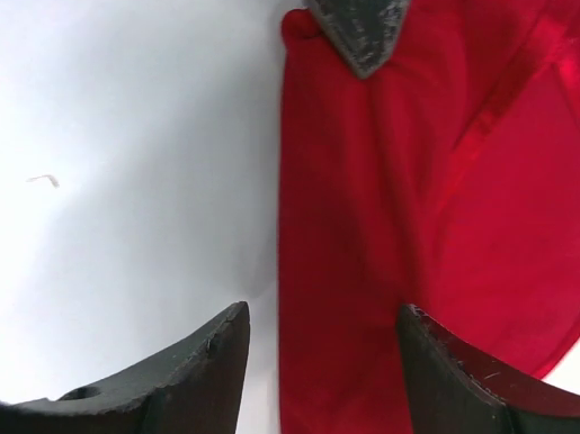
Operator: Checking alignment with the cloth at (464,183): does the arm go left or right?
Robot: right
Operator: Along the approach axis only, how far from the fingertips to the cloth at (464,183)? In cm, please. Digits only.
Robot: 5.2
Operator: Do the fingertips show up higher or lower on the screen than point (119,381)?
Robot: higher
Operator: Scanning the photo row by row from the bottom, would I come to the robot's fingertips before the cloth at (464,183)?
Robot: yes
